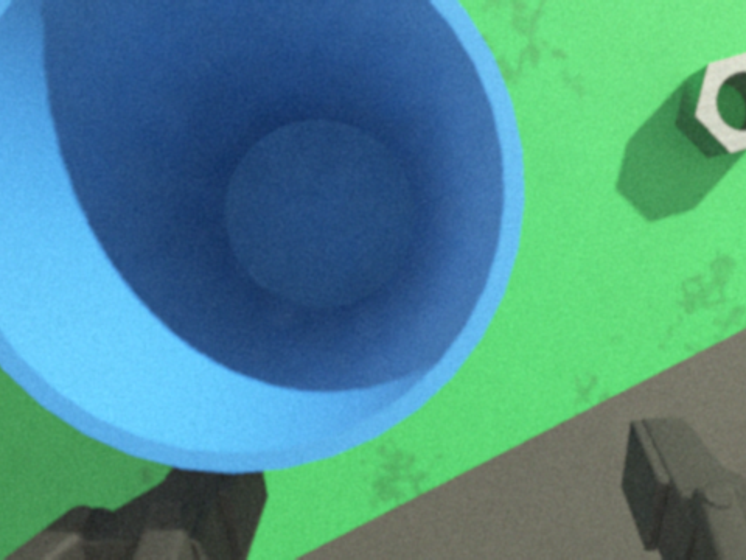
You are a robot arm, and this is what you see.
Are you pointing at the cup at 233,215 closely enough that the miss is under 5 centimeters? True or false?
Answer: false
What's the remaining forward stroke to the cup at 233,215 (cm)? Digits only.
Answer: 6.3
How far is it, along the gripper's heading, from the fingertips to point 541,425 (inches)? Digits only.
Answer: 1.8
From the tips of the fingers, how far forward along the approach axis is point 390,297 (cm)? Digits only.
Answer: 3.6
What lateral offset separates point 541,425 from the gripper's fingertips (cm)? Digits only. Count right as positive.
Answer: 3.0
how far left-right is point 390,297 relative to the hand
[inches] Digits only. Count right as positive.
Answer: -0.5
